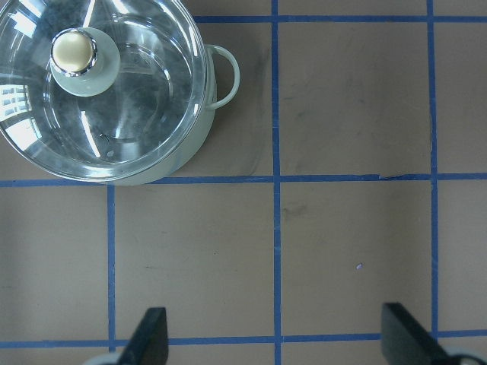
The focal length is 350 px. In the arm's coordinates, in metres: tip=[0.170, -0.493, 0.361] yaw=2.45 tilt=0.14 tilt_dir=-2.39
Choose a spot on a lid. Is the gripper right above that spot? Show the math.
Lid: at (138, 99)
Spot straight below the gripper: (250, 234)
Offset right in the picture ~ -0.140 m
Offset up in the picture ~ 0.177 m
Picture right, in the arm's axes = (cos(yaw), sin(yaw)) = (cos(2.45), sin(2.45)) = (-0.770, 0.638)
Picture up, in the arm's axes = (-sin(yaw), cos(yaw)) = (-0.638, -0.770)
Move = offset right * picture right + offset up * picture up = -0.140 * (-0.770, 0.638) + 0.177 * (-0.638, -0.770) = (-0.005, -0.226) m
Goal = tip + move = (0.170, -0.493) + (-0.005, -0.226) = (0.165, -0.719) m
Length of the move = sqrt((-0.005)**2 + (-0.226)**2) = 0.226 m
Lined up (within 0.02 m)? 0.226 >= 0.02, so no
